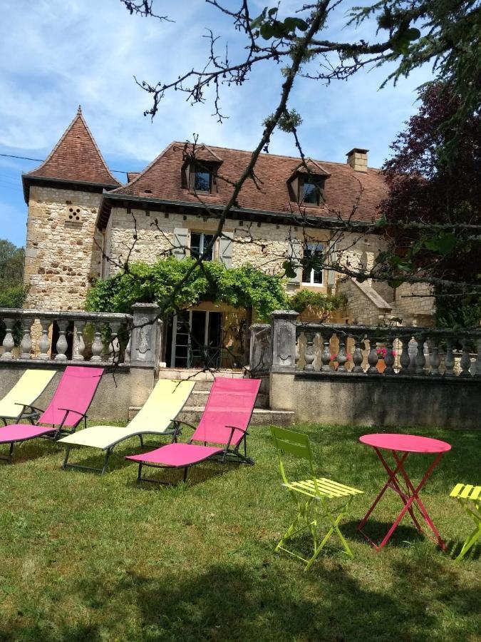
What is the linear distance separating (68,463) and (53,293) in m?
12.9

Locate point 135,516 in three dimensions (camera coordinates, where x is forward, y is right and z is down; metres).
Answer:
(4.55, -0.88, 1.64)

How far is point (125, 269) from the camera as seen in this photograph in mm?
1541

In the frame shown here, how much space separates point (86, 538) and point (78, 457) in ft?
8.75

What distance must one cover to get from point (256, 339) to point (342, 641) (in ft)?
27.9

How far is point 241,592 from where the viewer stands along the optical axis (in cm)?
334

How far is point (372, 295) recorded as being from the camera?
16.1 meters

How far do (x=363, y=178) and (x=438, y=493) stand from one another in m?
17.7

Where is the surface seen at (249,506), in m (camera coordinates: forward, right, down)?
(4.94, 0.08, 1.69)

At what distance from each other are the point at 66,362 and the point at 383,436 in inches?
243

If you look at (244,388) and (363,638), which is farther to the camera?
(244,388)

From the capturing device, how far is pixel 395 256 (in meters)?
2.28

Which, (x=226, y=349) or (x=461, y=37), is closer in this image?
(x=226, y=349)

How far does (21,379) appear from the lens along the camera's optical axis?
8109 mm

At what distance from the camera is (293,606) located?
10.4ft

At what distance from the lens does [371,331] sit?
944 cm

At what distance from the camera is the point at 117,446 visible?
7227mm

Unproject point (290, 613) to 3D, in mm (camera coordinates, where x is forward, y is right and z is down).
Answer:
(3098, 286, 1675)

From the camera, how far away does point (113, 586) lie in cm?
335

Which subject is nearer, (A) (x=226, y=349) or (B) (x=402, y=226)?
(A) (x=226, y=349)

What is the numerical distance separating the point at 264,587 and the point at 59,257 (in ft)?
54.3

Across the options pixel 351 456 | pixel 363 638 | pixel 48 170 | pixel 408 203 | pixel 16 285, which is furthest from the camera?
pixel 16 285

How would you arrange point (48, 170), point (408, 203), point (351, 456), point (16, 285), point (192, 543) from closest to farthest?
1. point (192, 543)
2. point (351, 456)
3. point (408, 203)
4. point (48, 170)
5. point (16, 285)
